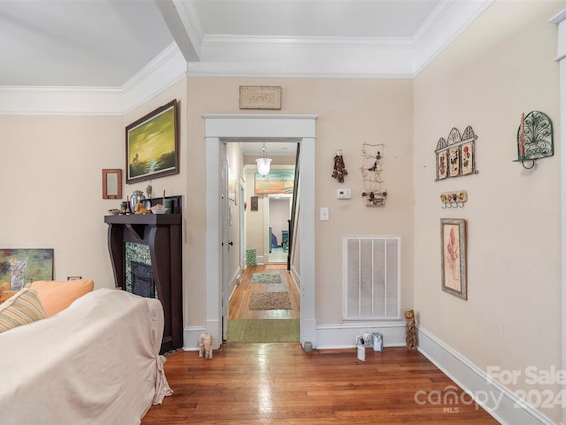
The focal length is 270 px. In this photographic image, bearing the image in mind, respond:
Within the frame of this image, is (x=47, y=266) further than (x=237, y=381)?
Yes

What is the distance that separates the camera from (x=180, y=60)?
2.45 m

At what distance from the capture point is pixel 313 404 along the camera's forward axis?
1.73m

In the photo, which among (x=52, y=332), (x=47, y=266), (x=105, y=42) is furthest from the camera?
(x=47, y=266)

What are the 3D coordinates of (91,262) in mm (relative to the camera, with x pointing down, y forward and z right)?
(609, 3135, -2354)

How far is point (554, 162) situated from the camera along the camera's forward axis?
1.35 meters

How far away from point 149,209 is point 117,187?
3.17 ft

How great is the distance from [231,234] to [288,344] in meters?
2.04

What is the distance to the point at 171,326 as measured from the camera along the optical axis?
235cm

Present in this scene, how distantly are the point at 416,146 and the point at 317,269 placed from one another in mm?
1452

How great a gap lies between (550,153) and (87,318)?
238 cm

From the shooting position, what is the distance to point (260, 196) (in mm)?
6581

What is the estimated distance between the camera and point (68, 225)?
10.3 feet

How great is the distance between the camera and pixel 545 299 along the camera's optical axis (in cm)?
141

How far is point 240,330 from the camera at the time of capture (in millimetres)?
2778

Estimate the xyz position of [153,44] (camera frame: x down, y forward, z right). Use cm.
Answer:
(-157, 243, -122)

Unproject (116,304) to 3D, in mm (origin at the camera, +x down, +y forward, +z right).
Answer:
(505, 1421, -920)

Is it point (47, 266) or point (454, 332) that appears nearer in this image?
point (454, 332)

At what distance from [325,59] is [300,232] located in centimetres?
163

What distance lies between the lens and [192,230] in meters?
2.43

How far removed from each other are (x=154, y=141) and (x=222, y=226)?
1171 millimetres

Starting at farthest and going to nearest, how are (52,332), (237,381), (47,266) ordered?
1. (47,266)
2. (237,381)
3. (52,332)
